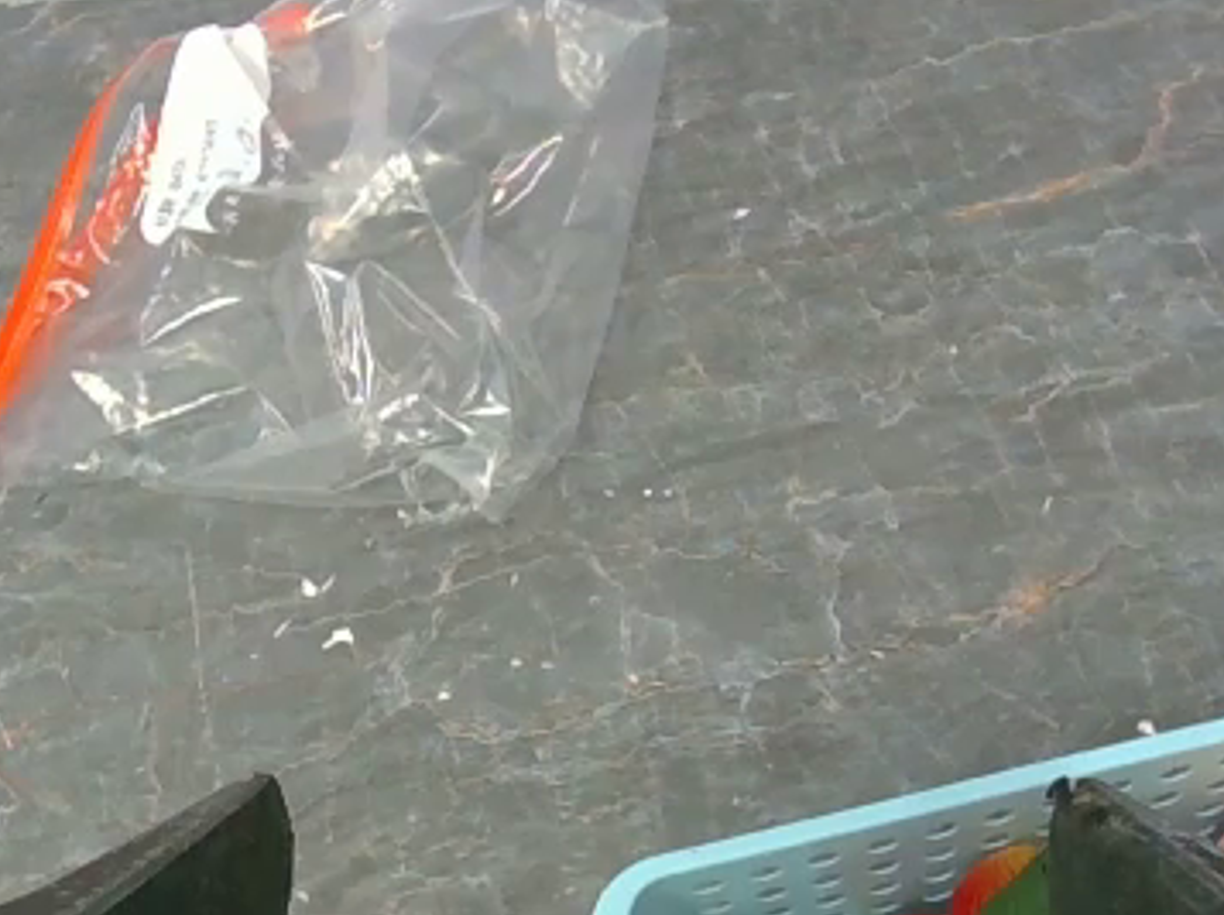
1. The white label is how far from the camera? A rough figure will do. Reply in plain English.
Somewhere near 52 centimeters.
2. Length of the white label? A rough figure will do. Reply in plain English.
I make the white label about 8 centimeters.
